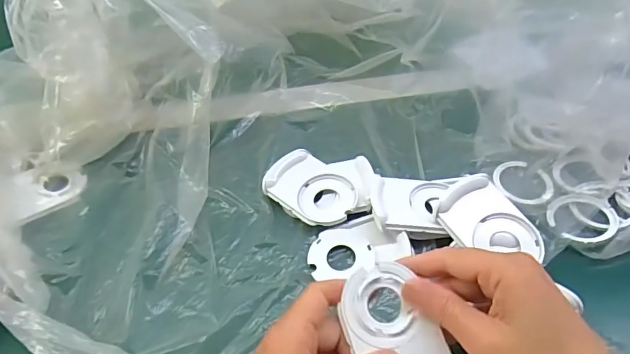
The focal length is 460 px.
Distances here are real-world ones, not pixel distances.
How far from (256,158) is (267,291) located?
5.74 inches

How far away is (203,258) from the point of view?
1.242ft

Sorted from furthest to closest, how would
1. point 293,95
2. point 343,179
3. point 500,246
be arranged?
point 293,95
point 343,179
point 500,246

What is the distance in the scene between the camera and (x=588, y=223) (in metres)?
0.373

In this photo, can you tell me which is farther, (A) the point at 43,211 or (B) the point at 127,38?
(B) the point at 127,38

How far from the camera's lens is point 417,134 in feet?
1.506

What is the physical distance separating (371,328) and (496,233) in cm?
14.2

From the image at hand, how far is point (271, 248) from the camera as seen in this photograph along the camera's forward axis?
14.91 inches

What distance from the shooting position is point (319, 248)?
1.234ft

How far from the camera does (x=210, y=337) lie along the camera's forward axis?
0.325m

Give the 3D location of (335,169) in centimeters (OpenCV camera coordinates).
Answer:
(1.9, -0.7, 42.0)

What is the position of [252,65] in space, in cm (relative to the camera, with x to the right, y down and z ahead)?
(-6.1, -10.8, 44.5)

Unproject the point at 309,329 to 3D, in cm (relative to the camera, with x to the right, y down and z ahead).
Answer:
(-0.3, 8.6, 25.9)

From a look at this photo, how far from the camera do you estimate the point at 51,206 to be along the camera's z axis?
420mm

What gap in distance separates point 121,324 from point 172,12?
271mm

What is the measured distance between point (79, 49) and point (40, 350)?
229 millimetres

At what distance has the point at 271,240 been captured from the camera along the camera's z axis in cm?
38.2

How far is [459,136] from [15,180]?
424 millimetres

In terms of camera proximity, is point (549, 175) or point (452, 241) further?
point (549, 175)

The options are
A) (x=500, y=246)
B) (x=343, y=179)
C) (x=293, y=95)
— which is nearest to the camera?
(x=500, y=246)

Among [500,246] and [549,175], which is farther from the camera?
[549,175]

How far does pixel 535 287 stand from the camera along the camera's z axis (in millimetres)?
237

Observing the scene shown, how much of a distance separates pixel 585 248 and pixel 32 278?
1.403 ft
